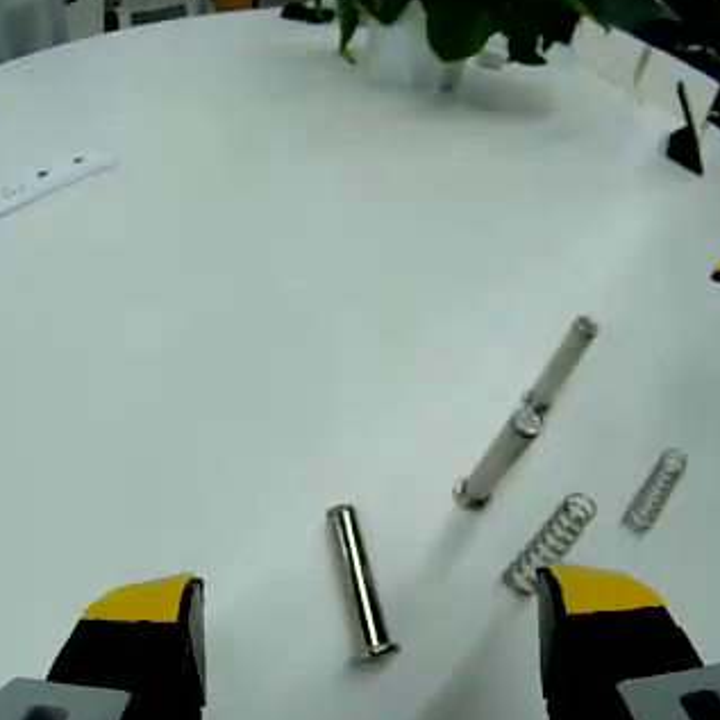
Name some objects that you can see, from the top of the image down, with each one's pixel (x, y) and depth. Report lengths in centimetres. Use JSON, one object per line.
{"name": "metal pin", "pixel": [543, 391], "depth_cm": 22.6}
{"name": "metal spring", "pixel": [668, 469], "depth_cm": 21.0}
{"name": "metal pin", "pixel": [475, 489], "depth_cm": 18.4}
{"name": "metal spring", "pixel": [573, 514], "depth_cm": 19.0}
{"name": "metal pin", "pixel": [373, 639], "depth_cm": 14.6}

